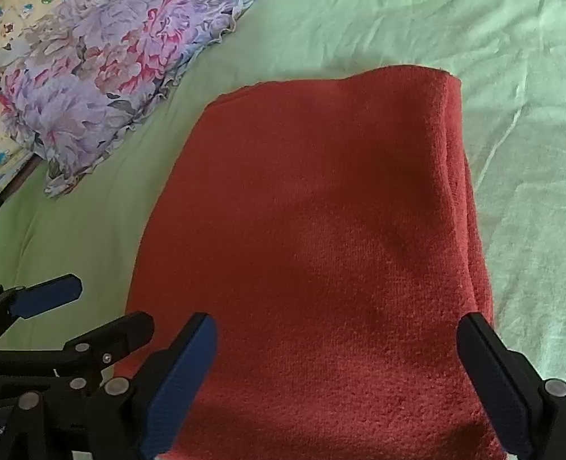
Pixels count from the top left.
Find the depth of point (194, 273).
=> 0.208 m.
Depth reading at point (483, 389)?
=> 0.081 m.
the depth at point (223, 91)?
=> 0.381 m.
Compute the depth of point (366, 376) in camera coordinates.
=> 0.137 m.
Is point (501, 280) set back farther from the camera than point (262, 107)? True or false?
=> False.
what depth is point (308, 436) at
=> 0.140 m.
